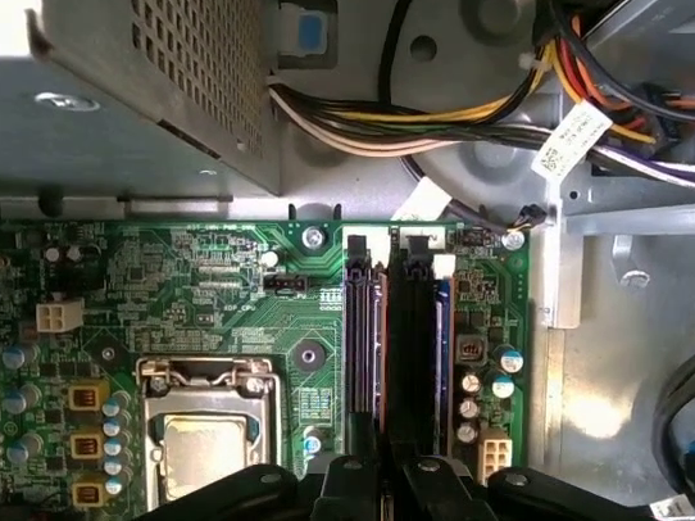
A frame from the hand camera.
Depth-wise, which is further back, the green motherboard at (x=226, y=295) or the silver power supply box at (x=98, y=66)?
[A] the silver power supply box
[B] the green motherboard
[B]
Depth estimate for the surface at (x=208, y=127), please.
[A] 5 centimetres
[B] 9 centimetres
[B]
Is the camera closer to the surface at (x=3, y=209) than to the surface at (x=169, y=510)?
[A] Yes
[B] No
[B]
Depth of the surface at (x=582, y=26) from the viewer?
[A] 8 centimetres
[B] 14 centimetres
[B]
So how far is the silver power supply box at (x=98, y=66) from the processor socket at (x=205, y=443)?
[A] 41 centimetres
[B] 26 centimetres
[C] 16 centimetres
[C]
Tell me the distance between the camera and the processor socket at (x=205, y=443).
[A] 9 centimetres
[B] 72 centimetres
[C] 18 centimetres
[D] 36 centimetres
[C]
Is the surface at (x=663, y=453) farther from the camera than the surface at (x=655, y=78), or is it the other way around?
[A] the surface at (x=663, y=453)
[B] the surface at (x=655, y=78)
[A]
